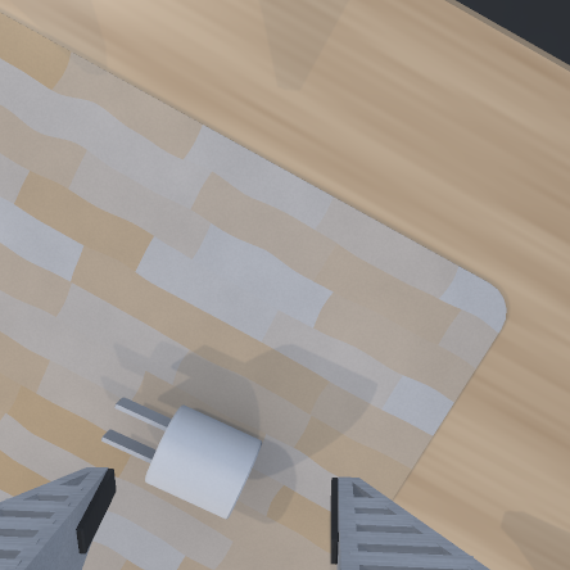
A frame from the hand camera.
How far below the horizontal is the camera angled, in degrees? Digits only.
76
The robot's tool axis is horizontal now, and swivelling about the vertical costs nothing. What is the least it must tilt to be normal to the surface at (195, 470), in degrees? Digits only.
87
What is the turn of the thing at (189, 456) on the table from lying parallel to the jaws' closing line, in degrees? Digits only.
23
